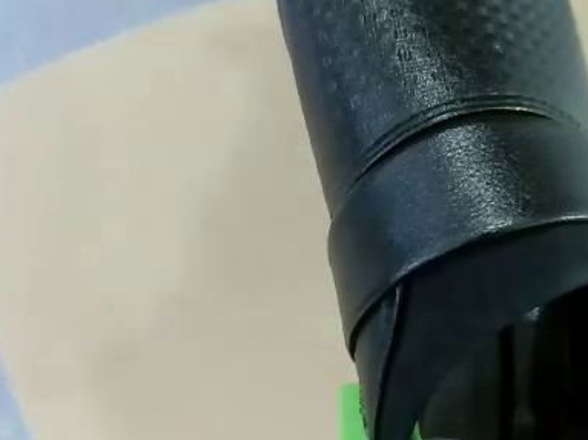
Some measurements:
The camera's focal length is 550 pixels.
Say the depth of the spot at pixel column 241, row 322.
37.3 cm
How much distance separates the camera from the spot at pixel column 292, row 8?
13.9 cm
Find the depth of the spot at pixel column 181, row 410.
38.5 cm
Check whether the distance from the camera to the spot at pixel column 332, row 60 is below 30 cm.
yes
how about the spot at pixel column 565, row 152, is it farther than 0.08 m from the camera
yes
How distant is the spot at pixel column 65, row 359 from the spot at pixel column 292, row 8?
33.8 cm
